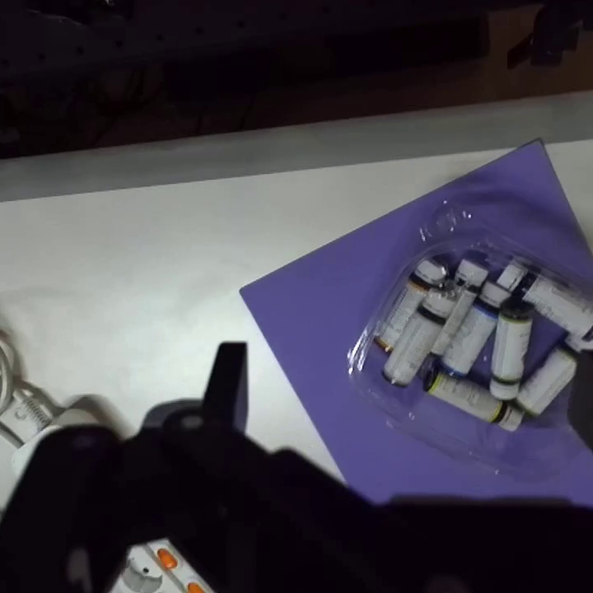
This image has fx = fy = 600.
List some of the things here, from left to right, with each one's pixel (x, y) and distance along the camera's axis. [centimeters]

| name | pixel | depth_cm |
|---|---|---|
| small white vial | [413, 347] | 46.1 |
| small white vial | [428, 274] | 45.5 |
| small white vial | [470, 275] | 44.5 |
| small white vial | [472, 334] | 45.3 |
| small white vial | [473, 399] | 46.9 |
| small white vial | [514, 326] | 43.5 |

